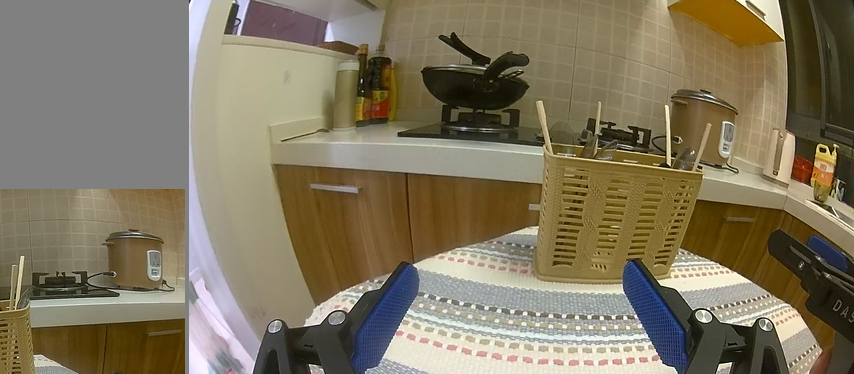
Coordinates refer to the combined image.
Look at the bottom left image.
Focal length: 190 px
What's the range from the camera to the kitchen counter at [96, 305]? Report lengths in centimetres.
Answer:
45.4cm.
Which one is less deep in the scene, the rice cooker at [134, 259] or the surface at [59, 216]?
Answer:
The rice cooker at [134, 259].
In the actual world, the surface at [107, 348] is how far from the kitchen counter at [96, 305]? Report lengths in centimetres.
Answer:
13.6cm.
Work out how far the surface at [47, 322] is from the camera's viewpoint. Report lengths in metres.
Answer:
0.421m.
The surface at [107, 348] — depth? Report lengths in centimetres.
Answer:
49.9cm.
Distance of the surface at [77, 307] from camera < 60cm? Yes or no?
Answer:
Yes.
